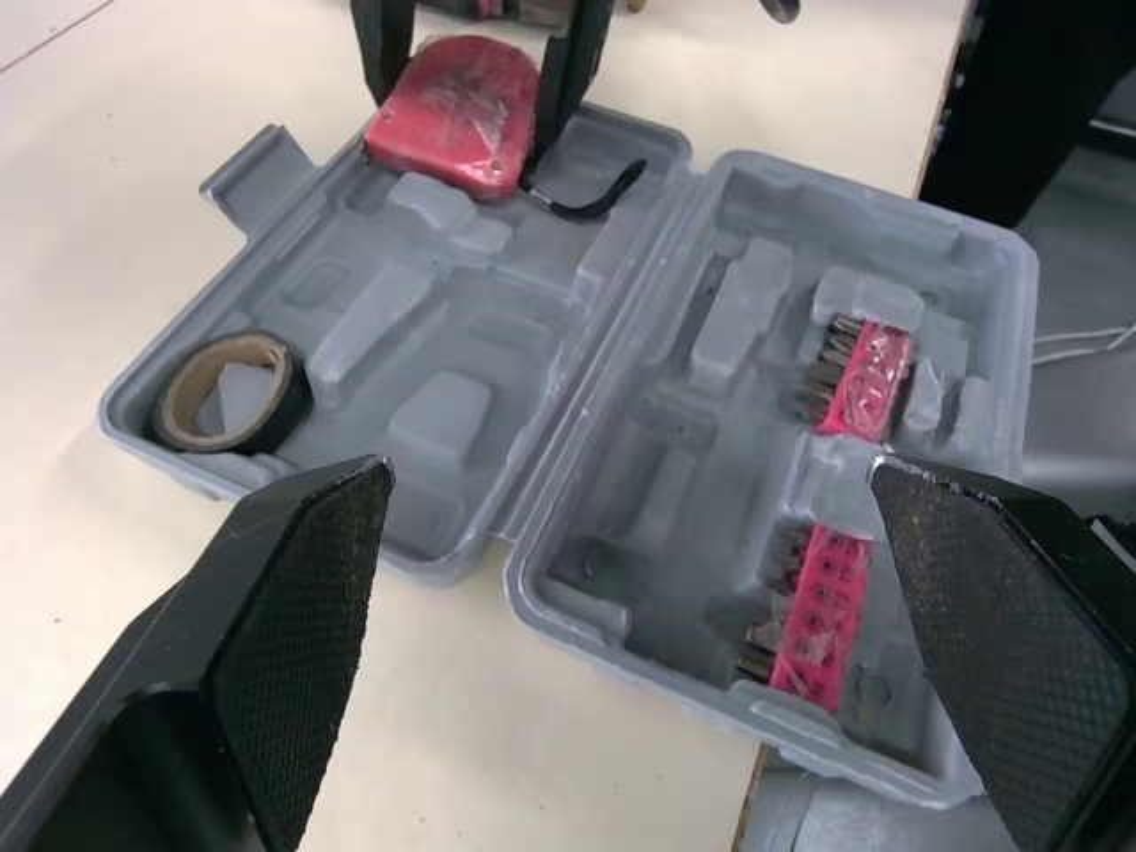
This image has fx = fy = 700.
### how wide the tape roll located at (251, 347) is? Round it. Don't use digits.
four centimetres

